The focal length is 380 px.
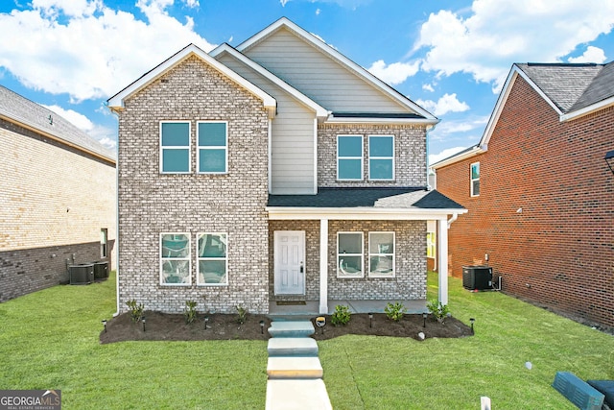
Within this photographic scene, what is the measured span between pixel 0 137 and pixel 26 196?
7.44ft

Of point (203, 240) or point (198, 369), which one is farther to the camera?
point (203, 240)

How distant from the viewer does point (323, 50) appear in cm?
1329

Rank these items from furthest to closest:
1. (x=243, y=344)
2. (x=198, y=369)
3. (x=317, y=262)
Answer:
1. (x=317, y=262)
2. (x=243, y=344)
3. (x=198, y=369)

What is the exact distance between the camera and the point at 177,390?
20.3 ft

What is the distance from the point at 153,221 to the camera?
10.3 meters

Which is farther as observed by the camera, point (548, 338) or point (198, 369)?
point (548, 338)

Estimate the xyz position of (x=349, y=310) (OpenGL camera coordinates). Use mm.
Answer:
(1206, -2982, -10773)

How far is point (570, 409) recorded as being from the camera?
5.82m

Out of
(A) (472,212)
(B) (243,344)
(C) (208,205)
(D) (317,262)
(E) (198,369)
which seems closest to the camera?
(E) (198,369)

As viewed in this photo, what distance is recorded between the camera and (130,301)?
10.1 m

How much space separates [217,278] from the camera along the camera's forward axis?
1036 centimetres

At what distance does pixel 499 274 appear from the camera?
49.3 ft

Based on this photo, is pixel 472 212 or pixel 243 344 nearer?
pixel 243 344

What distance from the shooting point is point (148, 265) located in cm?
1030

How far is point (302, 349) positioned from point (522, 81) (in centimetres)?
1240

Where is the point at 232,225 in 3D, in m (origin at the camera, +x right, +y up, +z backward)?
(-2.00, -0.54, -10.28)

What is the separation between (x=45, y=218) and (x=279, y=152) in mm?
10116

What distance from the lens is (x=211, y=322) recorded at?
31.0ft

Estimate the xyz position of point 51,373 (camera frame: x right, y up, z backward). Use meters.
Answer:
(-4.59, -3.01, -6.84)

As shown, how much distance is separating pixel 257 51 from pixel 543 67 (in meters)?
10.5

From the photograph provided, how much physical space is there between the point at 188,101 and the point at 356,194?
5600 mm

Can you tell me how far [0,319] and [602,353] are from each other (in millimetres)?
14873
